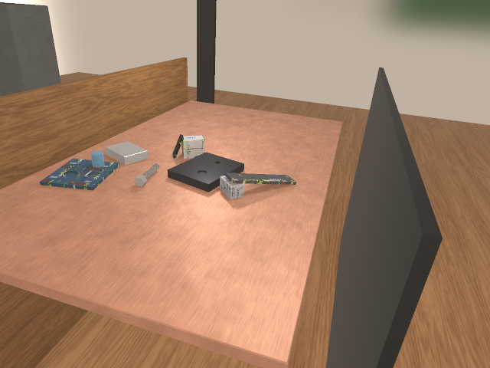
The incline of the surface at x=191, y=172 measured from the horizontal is 1°.
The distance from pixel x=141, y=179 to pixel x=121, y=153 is 8 in.
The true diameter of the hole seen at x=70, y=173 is 2 in.
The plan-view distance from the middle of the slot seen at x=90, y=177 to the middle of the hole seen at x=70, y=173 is 3 in.
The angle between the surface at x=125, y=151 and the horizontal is 0°.
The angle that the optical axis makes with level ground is 27°.
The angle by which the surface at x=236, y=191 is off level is 89°.
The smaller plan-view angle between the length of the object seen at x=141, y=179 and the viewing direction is 9°.
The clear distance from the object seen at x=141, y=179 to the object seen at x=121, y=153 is 4 in.
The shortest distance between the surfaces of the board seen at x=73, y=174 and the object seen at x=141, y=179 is 4 in.
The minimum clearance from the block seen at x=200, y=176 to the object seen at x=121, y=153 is 6 in.
